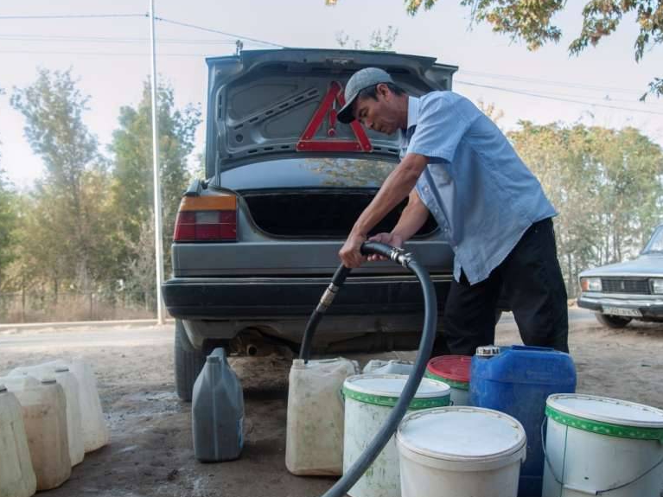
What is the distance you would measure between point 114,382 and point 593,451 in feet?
12.4

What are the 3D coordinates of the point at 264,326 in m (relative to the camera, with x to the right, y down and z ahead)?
(-0.34, 0.40, 2.72)

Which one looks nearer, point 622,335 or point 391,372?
point 391,372

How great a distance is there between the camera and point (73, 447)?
2377 mm

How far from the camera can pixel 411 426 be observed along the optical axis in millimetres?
1817

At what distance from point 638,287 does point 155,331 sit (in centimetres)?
785

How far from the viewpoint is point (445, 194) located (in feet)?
8.11

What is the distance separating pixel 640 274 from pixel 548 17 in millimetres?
3736

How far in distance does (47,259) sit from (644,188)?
21.8 metres

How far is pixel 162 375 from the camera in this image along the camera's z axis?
15.2 ft

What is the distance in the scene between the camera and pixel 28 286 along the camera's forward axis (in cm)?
2059

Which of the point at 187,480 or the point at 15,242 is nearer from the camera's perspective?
the point at 187,480

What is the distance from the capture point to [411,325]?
2767mm

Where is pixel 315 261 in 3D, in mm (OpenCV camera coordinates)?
(-81, 66, 2723)

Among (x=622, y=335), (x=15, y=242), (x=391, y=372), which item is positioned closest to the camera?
(x=391, y=372)

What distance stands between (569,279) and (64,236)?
18301mm

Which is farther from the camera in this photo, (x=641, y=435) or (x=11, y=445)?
(x=11, y=445)

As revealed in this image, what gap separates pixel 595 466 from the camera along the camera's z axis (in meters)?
1.69

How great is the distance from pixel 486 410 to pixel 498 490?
0.29 meters

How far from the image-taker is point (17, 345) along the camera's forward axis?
7.54 metres

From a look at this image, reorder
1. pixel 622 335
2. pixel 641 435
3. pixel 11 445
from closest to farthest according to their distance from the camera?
pixel 641 435, pixel 11 445, pixel 622 335

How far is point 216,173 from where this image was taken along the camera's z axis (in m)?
3.41

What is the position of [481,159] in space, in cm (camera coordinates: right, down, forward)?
(66, -39, 240)
